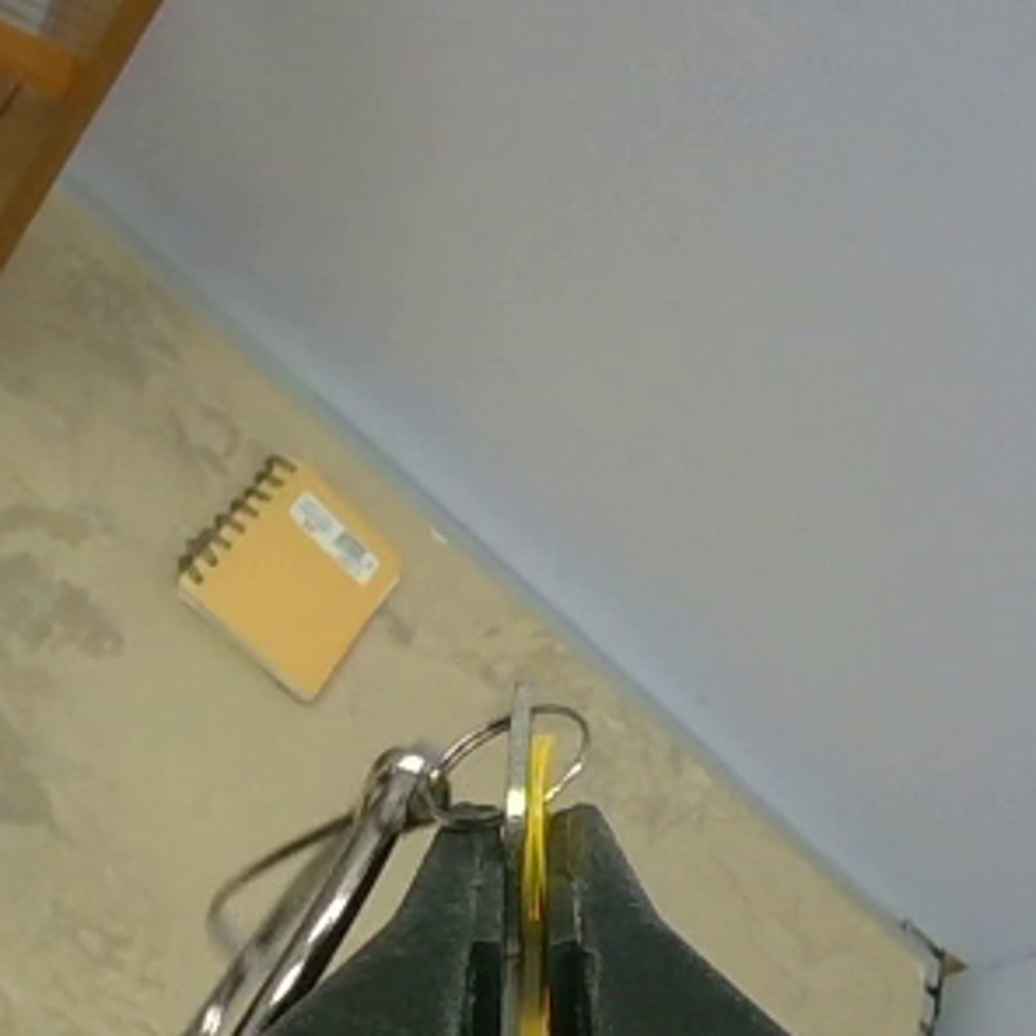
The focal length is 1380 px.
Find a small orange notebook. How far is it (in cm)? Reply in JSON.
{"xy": [292, 575], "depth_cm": 64.2}
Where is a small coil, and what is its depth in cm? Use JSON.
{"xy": [208, 544], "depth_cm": 61.9}
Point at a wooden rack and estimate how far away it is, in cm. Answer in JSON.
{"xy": [61, 54], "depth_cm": 47.0}
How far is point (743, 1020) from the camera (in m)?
0.088
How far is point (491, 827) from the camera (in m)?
0.135
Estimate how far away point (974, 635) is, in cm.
71.4
